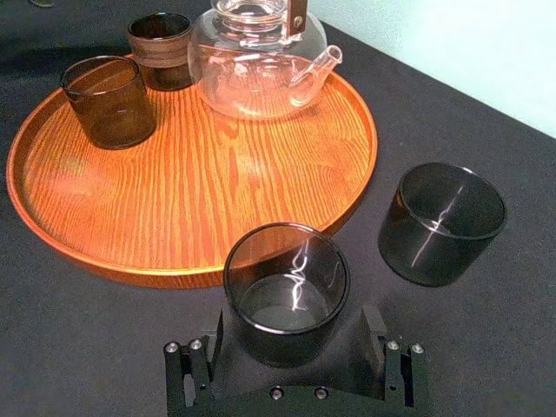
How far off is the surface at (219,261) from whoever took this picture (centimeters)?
Approx. 24 centimeters
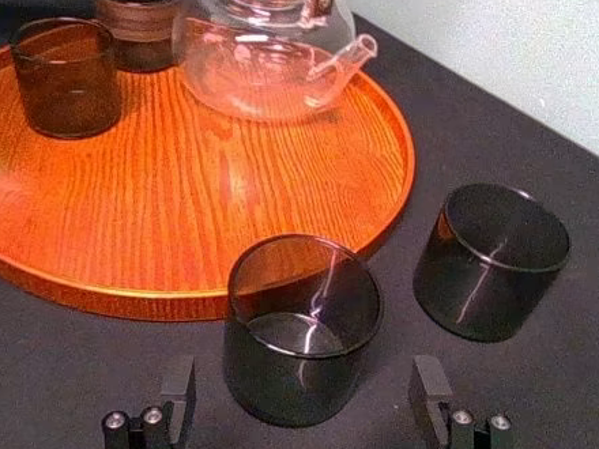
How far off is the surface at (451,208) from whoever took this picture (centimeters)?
Approx. 29 centimeters
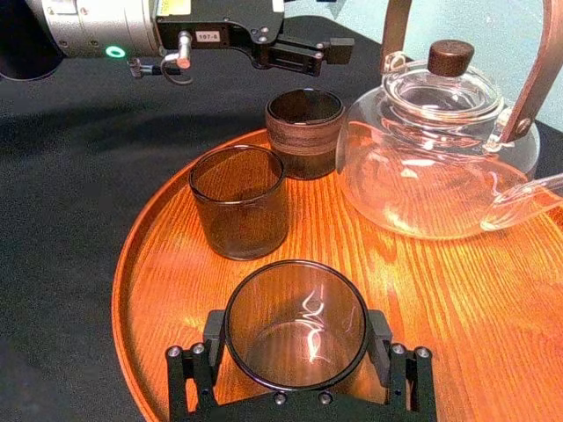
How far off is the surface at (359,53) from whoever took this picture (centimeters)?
Approx. 56 centimeters
